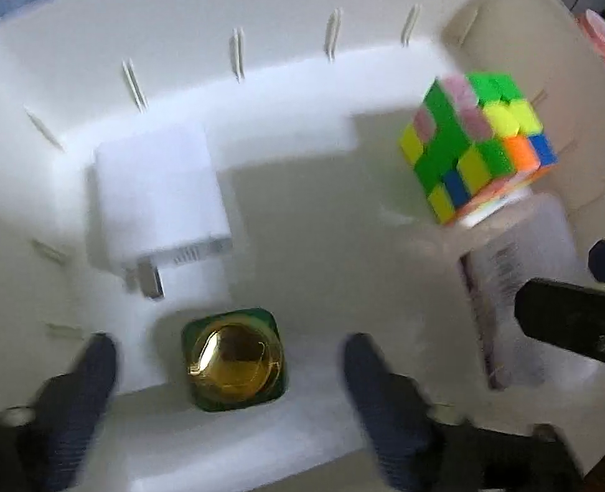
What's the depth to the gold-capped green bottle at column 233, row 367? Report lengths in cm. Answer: Estimated at 12.0 cm.
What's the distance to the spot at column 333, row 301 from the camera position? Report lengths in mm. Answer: 174 mm.
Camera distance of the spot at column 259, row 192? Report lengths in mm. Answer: Depth: 182 mm.
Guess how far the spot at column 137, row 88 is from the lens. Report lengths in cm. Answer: Roughly 17.2 cm from the viewpoint.
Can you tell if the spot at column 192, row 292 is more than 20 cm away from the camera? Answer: no
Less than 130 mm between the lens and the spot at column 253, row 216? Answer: no
